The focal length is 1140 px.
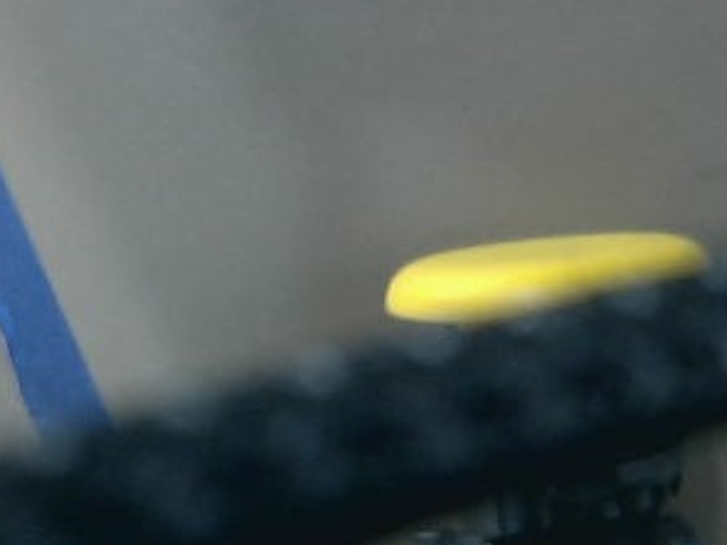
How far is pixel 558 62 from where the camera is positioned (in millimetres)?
155

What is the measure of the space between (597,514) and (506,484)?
1.3 cm

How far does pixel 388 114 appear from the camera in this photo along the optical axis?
0.519 ft

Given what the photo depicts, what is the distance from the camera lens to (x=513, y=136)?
0.156m

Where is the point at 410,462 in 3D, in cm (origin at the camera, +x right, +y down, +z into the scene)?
(0.6, 2.6, 15.7)

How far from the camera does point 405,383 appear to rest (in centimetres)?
15.7

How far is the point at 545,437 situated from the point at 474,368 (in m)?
0.014

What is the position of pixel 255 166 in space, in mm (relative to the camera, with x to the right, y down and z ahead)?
(-15, -14, 160)

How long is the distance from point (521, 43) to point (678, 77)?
2.2cm

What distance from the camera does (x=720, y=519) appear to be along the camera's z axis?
15.4cm

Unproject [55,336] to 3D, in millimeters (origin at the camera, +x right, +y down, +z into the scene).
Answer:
(-42, 9, 164)

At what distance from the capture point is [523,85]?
0.512 ft

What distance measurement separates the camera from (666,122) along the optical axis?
15.4cm

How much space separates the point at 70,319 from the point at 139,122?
29 millimetres

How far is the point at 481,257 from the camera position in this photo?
0.447ft

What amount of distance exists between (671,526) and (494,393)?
0.030 meters

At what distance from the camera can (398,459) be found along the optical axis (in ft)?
0.515

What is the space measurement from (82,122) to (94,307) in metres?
0.025
